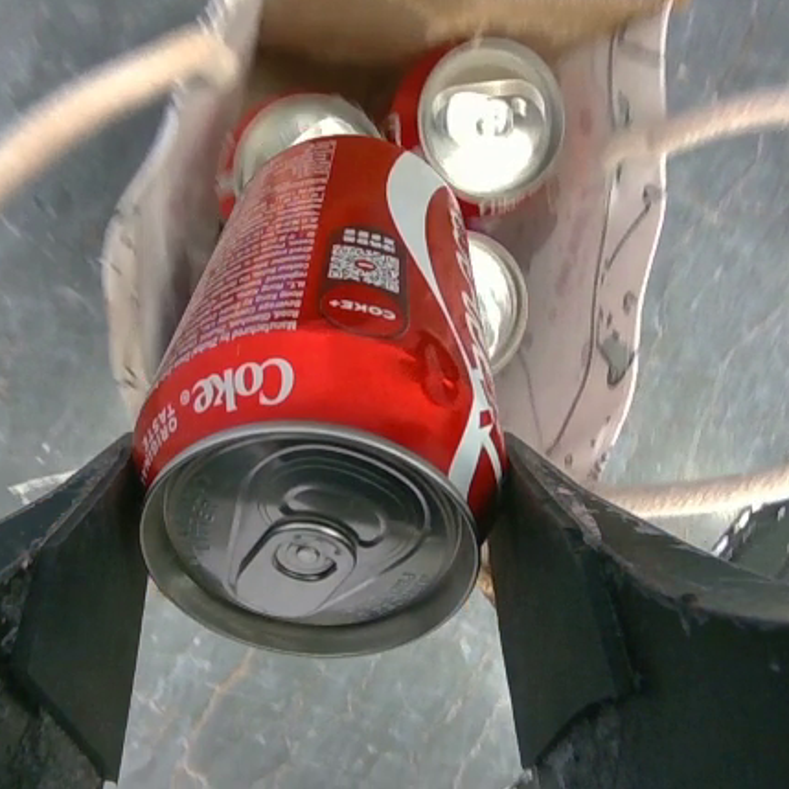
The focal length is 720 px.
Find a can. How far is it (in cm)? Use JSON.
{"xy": [319, 451], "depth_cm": 10.0}
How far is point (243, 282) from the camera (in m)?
0.122
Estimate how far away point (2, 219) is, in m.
0.334
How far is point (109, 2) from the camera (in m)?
0.329
